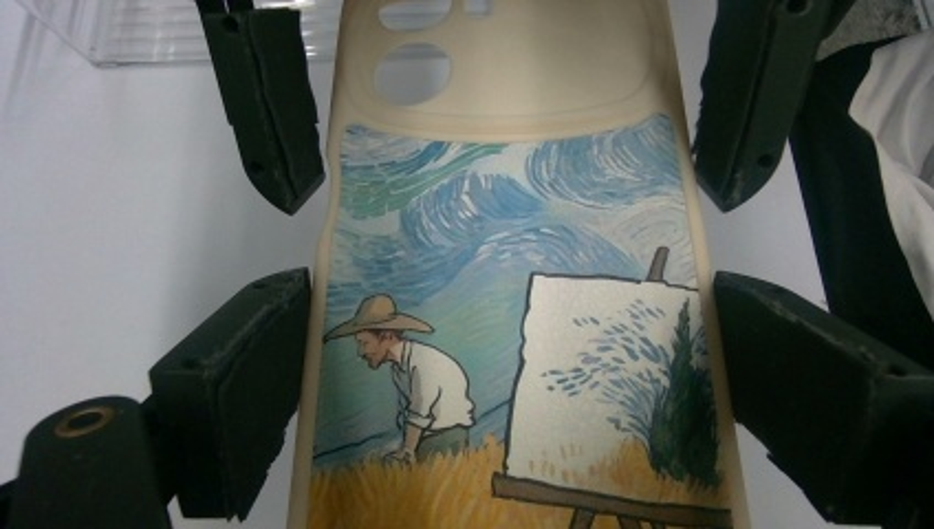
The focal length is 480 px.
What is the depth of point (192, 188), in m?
0.248
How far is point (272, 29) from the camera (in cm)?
9.6
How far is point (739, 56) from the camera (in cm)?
8.7
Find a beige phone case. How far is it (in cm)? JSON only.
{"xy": [516, 402], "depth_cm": 7.9}
